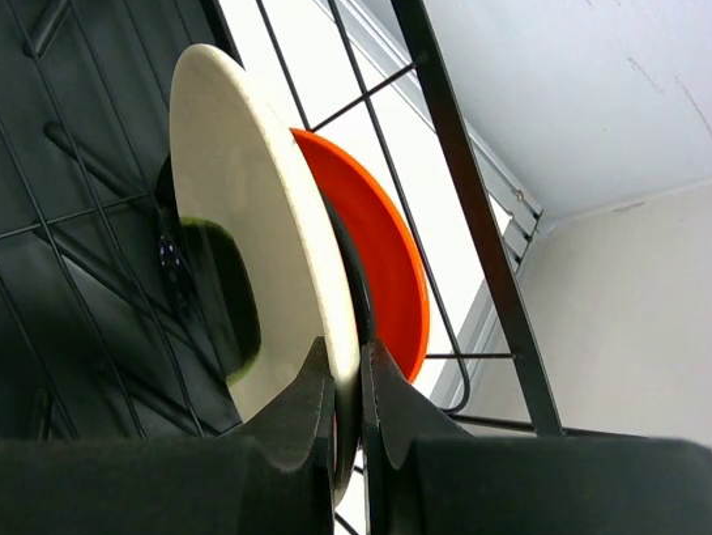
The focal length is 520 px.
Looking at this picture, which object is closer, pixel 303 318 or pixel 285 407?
pixel 285 407

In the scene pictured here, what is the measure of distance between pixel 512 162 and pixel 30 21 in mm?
430

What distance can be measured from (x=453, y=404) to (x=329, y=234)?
369 mm

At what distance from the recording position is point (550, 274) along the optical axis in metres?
0.532

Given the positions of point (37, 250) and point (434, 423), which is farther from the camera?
point (37, 250)

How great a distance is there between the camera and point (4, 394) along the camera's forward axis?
251 mm

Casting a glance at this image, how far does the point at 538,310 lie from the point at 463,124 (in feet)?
1.133

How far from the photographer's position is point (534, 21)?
42.0 centimetres

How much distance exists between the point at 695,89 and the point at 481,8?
18.2cm

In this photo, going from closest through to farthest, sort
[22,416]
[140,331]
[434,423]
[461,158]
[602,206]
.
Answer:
[434,423], [461,158], [22,416], [140,331], [602,206]

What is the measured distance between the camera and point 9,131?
0.268 metres

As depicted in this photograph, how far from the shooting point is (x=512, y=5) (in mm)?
419

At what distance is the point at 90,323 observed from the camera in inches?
10.79

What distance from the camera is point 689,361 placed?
37.0 centimetres

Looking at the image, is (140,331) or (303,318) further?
(140,331)

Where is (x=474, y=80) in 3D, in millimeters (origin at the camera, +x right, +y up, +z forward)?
(112, 176, 486)

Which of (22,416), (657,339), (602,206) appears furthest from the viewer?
(602,206)

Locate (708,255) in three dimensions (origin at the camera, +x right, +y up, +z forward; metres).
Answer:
(0.285, 0.009, 0.410)

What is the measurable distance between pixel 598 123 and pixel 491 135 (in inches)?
4.01

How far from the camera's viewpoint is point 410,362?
0.747 feet

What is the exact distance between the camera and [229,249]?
0.682ft

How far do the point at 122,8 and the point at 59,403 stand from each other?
0.226 m

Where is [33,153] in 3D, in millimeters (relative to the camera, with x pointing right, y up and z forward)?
(-171, 60, 272)
